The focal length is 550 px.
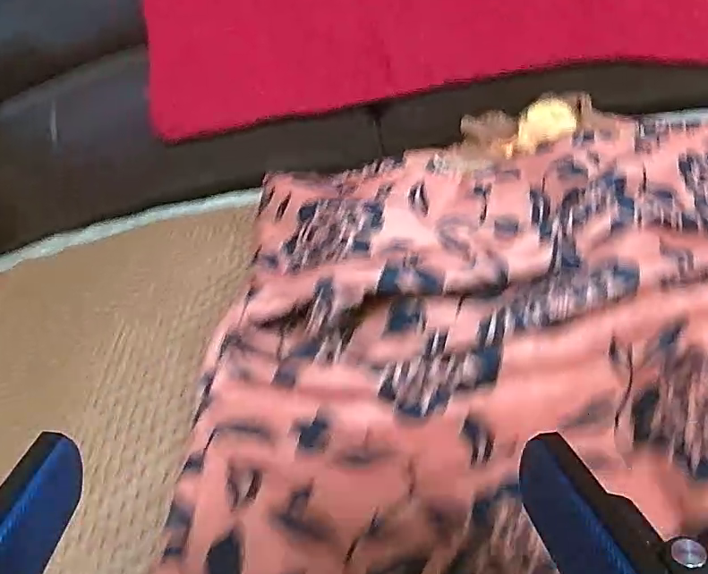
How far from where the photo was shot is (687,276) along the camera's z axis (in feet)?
0.790

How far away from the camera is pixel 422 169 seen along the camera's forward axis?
0.414m

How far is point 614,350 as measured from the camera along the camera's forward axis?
23.8cm

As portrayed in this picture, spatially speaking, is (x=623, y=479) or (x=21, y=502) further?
(x=623, y=479)

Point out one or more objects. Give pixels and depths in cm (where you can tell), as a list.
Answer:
- orange patterned garment (568, 429)
- dark sofa (13, 45): 54.2 cm

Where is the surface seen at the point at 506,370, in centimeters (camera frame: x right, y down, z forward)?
(7.3, 3.9, 25.3)

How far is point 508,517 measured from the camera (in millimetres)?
204

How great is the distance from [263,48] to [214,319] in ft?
0.934

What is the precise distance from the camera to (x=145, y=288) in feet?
1.286

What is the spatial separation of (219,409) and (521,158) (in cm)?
27.4

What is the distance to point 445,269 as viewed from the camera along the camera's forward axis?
0.286m

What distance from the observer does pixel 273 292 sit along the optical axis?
11.89 inches

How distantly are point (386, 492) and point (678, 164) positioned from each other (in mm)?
272

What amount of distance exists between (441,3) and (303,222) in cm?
27.7

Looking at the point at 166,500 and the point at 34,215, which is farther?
the point at 34,215

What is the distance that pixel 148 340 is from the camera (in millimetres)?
342

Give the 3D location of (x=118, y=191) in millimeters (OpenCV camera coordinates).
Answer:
(-240, -98, 523)

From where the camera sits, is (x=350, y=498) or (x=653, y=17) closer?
(x=350, y=498)
